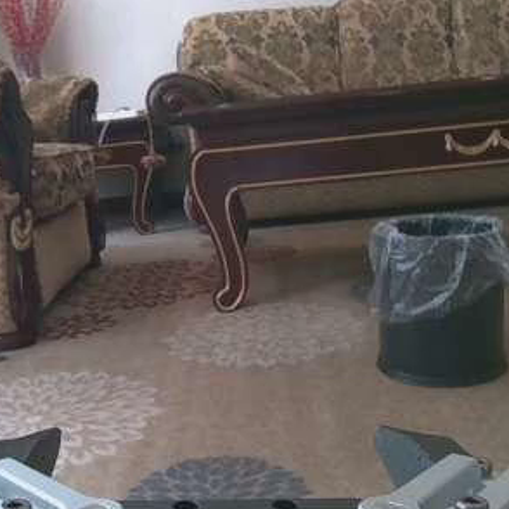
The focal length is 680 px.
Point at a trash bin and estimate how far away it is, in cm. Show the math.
Pixel: (445, 267)
Edges: (371, 301), (502, 301)
Apparent span = 502 - 371 = 131 px
Actual span ≈ 21.2 cm
Depth = focal length · actual span / apparent span = 680 · 21.2 / 131 = 110.0 cm
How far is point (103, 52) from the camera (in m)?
3.610
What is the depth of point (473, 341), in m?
1.134
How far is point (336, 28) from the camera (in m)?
3.252
